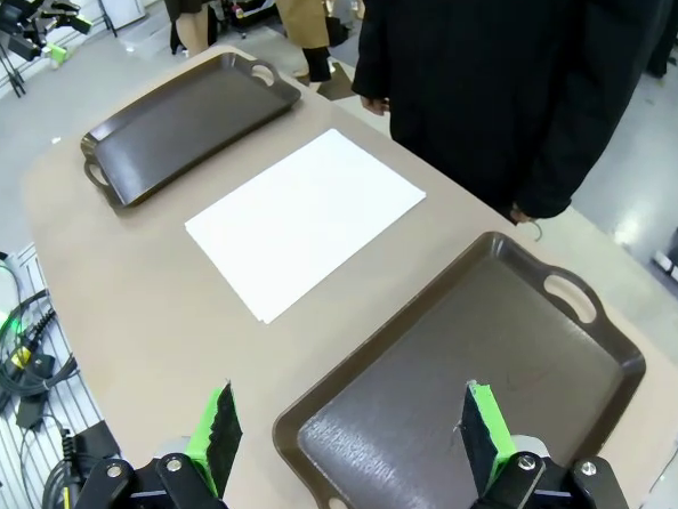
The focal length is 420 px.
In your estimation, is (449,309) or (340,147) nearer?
(449,309)

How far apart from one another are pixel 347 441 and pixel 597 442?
0.278 metres

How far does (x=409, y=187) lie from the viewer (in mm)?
586

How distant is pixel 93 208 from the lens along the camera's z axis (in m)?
0.640

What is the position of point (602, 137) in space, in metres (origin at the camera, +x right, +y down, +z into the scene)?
(0.372, -0.170, 0.493)

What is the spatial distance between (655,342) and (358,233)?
1386mm

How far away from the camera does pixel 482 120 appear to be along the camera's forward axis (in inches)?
23.75

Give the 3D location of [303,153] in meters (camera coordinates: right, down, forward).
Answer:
(-0.057, -0.161, 0.647)

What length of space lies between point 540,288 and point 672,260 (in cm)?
143.4

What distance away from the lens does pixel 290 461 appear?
0.386 metres

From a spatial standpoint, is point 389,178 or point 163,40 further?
point 163,40

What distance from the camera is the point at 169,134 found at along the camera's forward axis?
0.712 meters

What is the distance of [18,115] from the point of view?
241.4cm

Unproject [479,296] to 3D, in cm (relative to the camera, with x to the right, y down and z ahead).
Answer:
(16.9, 4.9, 47.8)

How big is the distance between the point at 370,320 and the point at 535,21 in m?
0.441

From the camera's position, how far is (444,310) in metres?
0.473

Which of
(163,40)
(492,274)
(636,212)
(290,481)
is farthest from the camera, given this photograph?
(163,40)

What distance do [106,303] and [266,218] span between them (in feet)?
0.874

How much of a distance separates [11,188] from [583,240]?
2.995 meters

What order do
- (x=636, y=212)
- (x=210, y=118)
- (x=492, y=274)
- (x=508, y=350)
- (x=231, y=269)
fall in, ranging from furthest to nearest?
(x=636, y=212) → (x=210, y=118) → (x=231, y=269) → (x=492, y=274) → (x=508, y=350)

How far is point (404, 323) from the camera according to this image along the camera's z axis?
46.3cm

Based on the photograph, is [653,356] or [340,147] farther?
[340,147]

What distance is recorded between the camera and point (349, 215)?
57.0 cm
